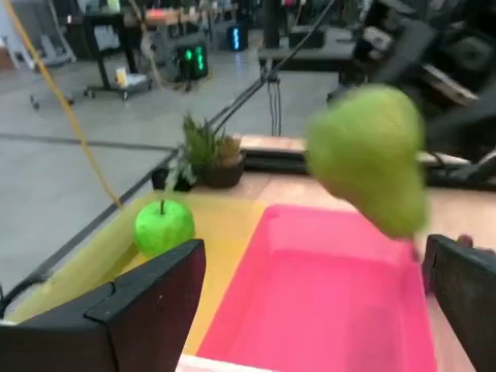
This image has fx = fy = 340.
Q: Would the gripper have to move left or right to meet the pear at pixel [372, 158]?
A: Easy: right.
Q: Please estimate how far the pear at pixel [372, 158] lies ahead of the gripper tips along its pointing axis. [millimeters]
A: 24 mm more.
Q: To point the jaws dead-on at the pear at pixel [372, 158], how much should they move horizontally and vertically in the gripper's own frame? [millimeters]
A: It's 23 mm to the right and 24 mm up in the gripper's frame.
